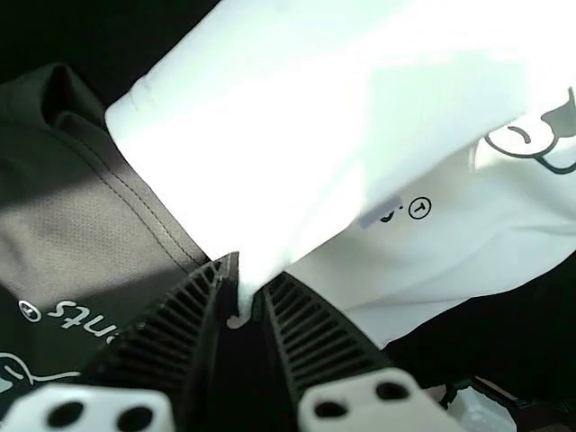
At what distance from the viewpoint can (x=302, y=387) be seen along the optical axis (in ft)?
0.259

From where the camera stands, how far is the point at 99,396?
71mm

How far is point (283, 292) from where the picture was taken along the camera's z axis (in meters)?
0.109

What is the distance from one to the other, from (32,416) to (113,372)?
0.016 metres

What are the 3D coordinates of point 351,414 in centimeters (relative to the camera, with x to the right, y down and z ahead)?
(1.3, 3.5, 7.0)

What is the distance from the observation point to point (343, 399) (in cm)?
7.3

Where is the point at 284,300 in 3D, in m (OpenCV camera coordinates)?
(0.002, 0.023, 0.105)

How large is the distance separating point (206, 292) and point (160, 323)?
0.018 metres

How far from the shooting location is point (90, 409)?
0.069 m

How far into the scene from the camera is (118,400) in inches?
2.78

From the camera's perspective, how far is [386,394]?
0.077 metres

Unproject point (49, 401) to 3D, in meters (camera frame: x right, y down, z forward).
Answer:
(-0.039, 0.033, 0.070)

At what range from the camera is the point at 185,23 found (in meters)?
0.146

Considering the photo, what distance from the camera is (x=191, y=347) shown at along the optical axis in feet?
0.298
